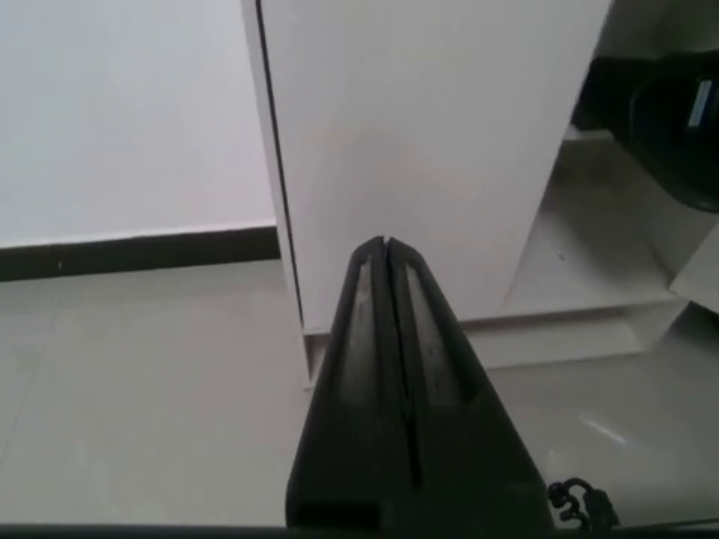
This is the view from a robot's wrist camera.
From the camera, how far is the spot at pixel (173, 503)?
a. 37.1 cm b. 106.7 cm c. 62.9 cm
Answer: c.
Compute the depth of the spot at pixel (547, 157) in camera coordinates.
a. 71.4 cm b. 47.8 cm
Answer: b.
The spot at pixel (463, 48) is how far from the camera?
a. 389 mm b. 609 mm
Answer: a.
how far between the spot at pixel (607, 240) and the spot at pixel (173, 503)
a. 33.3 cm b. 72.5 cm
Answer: b.
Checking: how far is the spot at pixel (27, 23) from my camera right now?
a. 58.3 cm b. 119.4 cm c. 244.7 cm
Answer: a.
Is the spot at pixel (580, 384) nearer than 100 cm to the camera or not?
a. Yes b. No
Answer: a.
